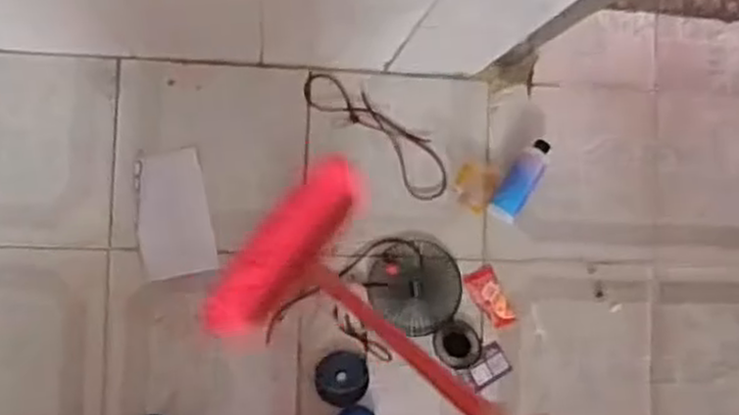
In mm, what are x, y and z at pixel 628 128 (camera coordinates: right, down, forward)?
(442, -134, 1322)

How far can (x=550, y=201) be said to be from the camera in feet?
4.194

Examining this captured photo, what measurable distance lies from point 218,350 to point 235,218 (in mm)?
208

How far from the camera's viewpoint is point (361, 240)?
125.7 cm

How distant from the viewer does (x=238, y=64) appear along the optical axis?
3.946ft

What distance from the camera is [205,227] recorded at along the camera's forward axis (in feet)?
3.979

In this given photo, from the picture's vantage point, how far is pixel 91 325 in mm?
1190

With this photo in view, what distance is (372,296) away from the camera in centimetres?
126.1

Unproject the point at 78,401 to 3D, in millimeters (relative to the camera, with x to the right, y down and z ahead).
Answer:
(-443, 297, 1183)

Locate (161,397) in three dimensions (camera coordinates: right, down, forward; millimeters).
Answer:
(-321, 294, 1196)

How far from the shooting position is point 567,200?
4.210 feet

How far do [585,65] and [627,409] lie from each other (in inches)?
23.16

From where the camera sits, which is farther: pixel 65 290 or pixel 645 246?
pixel 645 246

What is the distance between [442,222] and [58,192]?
60.6 centimetres

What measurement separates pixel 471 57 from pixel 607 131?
0.863 ft

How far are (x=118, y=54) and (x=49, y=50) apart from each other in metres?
0.101

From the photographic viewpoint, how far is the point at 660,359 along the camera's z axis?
1.334m

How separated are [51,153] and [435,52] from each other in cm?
62.7

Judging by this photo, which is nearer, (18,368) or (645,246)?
(18,368)

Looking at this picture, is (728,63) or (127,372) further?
(728,63)

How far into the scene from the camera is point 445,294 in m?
1.271
